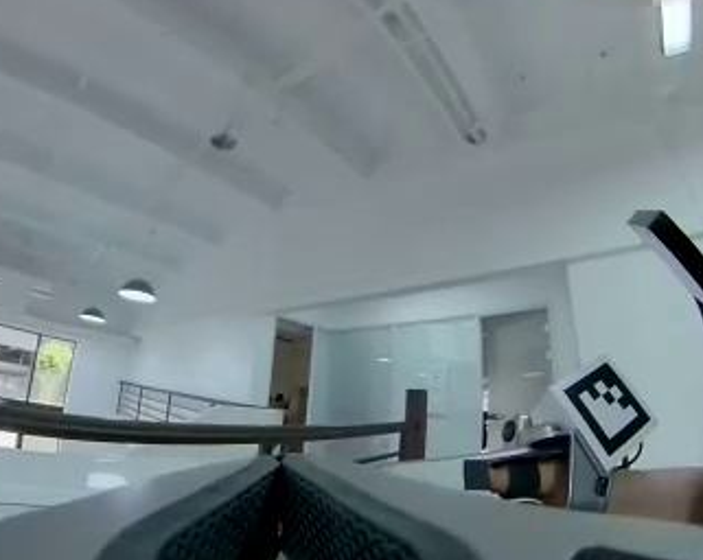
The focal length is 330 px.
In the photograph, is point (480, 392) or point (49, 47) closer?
point (49, 47)

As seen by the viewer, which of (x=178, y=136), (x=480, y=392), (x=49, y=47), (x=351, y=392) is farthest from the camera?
(x=351, y=392)

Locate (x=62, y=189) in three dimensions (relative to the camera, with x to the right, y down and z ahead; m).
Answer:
(-4.195, -1.415, 3.657)

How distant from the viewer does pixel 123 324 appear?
6105 millimetres

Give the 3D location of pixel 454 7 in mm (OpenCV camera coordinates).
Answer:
(806, -1917, 1994)

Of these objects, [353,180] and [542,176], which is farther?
[353,180]

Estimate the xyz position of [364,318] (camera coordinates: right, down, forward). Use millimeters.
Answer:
(218, 614, 5331)

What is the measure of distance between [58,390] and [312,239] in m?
6.184

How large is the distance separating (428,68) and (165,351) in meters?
6.356

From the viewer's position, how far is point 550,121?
2.818 meters

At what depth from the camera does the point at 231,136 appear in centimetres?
237.6

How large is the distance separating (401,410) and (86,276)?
665.9cm

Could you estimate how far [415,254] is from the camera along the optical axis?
3249 millimetres

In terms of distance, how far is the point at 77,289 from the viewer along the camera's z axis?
547.2 centimetres

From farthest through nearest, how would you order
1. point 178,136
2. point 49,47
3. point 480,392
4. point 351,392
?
1. point 351,392
2. point 480,392
3. point 178,136
4. point 49,47

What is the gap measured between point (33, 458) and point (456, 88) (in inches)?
128.53

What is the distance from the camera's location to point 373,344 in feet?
18.058

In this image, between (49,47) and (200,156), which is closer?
(49,47)

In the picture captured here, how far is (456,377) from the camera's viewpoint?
15.398 feet

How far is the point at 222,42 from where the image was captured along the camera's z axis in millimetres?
2273

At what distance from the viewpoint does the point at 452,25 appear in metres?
2.108

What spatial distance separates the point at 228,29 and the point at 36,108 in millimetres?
2578

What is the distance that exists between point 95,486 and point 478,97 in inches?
134.72
